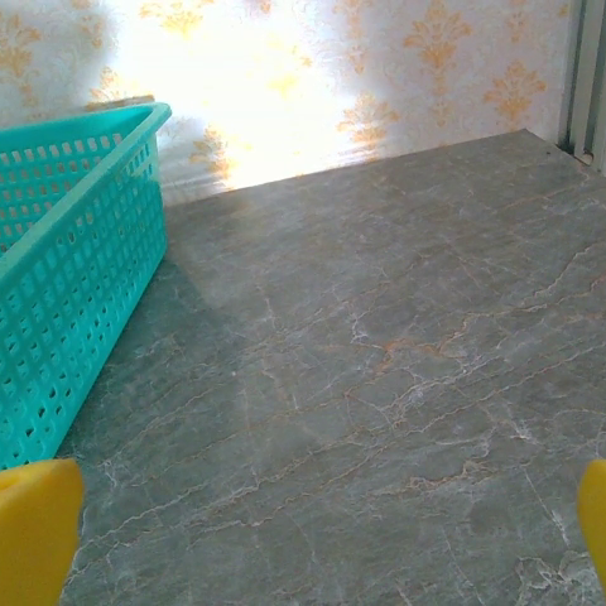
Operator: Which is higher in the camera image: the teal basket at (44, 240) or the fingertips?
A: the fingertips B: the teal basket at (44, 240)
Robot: B
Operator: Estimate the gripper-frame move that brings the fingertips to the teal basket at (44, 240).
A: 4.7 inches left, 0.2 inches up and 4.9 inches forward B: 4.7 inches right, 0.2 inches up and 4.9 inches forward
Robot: A
